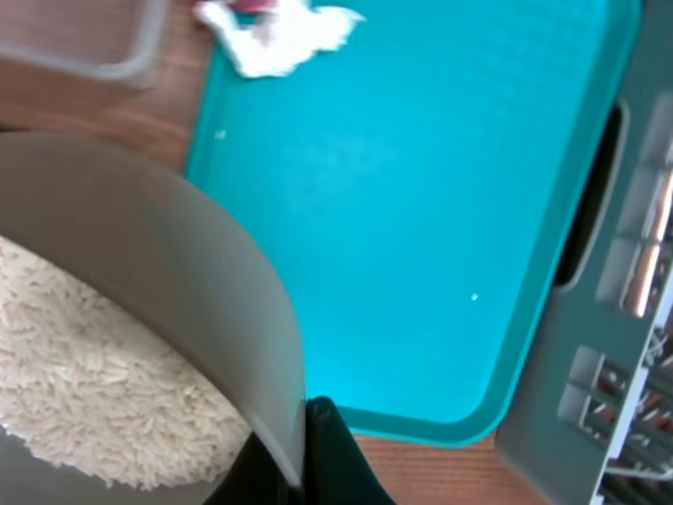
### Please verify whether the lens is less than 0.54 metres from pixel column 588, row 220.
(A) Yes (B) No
(A)

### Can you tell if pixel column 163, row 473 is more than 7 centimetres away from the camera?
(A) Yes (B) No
(A)

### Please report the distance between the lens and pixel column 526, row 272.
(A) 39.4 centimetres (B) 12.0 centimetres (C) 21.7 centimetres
(A)

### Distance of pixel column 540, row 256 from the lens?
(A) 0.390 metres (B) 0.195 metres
(A)

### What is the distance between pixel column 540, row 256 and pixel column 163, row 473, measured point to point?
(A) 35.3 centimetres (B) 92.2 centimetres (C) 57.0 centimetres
(A)

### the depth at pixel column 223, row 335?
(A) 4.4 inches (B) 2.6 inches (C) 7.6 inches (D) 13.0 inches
(B)

